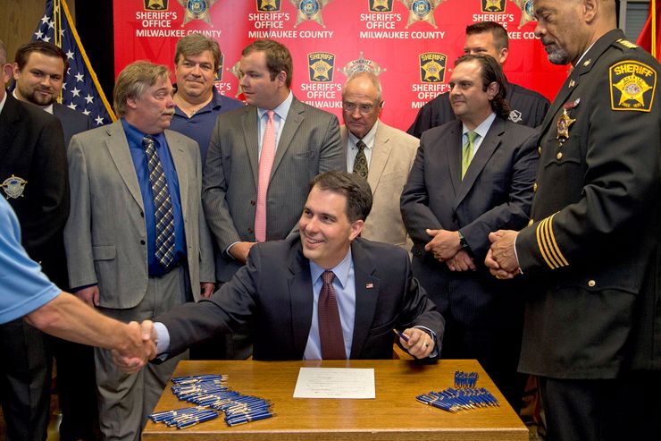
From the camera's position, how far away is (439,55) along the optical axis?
4.96 metres

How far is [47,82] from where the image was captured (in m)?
4.03

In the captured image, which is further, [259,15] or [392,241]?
[259,15]

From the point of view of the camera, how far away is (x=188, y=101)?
13.7 feet

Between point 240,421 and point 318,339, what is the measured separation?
0.69m

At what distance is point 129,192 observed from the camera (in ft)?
11.0

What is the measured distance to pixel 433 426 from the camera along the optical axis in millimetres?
1883

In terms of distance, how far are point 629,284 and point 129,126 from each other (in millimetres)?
2396

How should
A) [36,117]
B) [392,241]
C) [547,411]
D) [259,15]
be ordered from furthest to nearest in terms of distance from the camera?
1. [259,15]
2. [392,241]
3. [36,117]
4. [547,411]

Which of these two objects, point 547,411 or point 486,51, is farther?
point 486,51

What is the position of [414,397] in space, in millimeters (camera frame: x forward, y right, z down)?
(2096, 249, 521)

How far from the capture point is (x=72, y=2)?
554 centimetres

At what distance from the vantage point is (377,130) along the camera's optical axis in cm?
399

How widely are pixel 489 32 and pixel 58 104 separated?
261cm

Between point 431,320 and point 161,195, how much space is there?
5.00 ft

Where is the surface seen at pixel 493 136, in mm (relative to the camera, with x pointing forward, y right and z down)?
(3486, 799, -412)

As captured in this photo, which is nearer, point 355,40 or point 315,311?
point 315,311

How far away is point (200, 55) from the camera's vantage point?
4.10 meters

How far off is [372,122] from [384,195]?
1.42ft

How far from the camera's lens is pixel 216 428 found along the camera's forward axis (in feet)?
6.15

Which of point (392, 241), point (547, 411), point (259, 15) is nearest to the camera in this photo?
point (547, 411)

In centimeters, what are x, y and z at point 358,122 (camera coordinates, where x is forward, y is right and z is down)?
(394, 16, -54)

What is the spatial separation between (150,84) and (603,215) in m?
2.23
